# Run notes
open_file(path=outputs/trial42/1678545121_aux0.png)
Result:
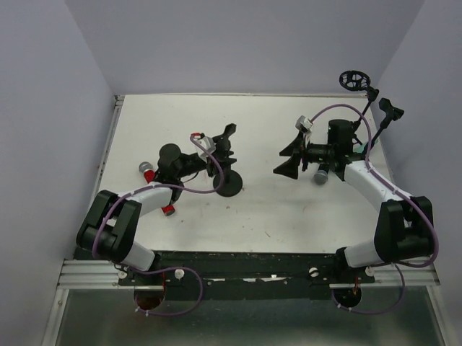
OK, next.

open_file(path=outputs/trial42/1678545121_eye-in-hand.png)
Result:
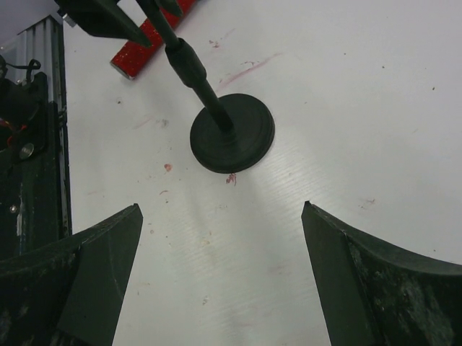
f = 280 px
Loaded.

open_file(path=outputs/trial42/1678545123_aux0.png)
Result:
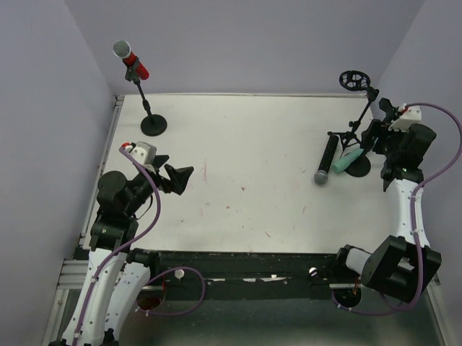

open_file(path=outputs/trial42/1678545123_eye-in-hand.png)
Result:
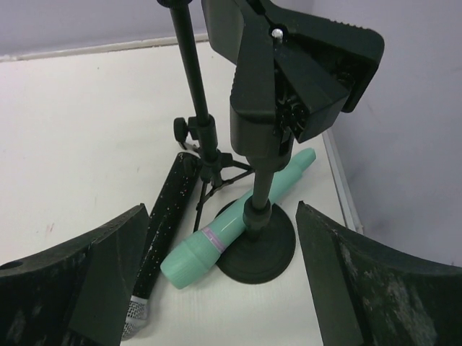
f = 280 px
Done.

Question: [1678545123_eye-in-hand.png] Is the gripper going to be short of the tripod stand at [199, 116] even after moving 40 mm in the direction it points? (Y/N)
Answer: Y

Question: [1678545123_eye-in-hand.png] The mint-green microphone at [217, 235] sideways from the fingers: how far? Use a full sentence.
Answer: To be in line with the mint-green microphone at [217, 235], the fingertips should slide 11 mm left.

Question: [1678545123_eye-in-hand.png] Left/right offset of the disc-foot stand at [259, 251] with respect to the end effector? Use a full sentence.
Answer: The side-to-side move that centers the gripper on the disc-foot stand at [259, 251] is 40 mm right.

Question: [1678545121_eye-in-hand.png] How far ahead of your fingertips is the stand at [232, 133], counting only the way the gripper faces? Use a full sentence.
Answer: The fingertips would come level with the stand at [232, 133] after a forward move of 180 mm.

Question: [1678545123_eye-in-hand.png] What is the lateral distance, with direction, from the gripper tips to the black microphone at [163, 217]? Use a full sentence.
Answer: To line the gripper up with the black microphone at [163, 217], it needs to move 79 mm left.

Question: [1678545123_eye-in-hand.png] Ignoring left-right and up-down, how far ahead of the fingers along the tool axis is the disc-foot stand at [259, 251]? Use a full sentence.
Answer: The forward distance from the fingertips along the tool axis to the disc-foot stand at [259, 251] is 70 mm.

